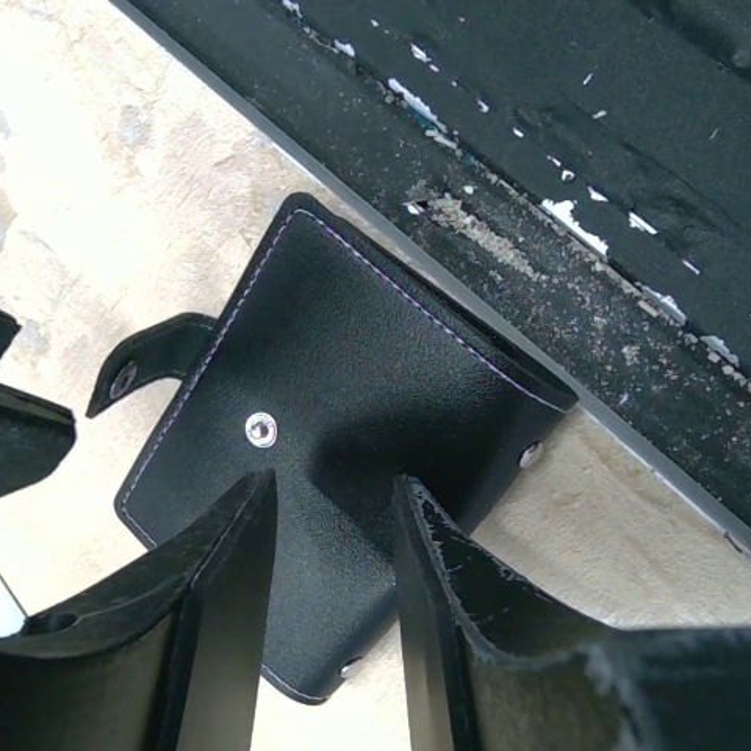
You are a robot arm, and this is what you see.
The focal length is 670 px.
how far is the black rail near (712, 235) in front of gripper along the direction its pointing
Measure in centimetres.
About 2.3 centimetres

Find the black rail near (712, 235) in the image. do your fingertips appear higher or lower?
Lower

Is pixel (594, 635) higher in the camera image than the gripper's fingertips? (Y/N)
N

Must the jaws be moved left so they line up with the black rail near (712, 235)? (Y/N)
N

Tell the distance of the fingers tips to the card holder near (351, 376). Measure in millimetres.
About 26 millimetres

